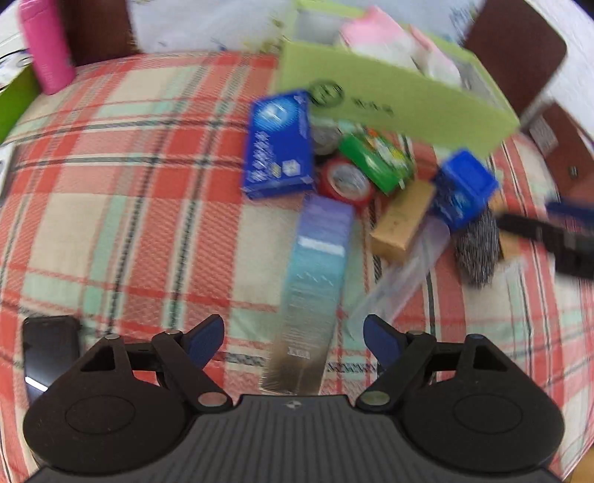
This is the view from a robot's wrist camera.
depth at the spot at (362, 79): 0.22 metres
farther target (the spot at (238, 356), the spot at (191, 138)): the spot at (191, 138)
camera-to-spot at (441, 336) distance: 0.20 metres
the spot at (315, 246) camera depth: 0.19 metres
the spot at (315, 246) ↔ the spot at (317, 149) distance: 0.10 metres
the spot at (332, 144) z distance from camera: 0.23 metres
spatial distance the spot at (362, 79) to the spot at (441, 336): 0.24 metres
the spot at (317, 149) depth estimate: 0.23 metres
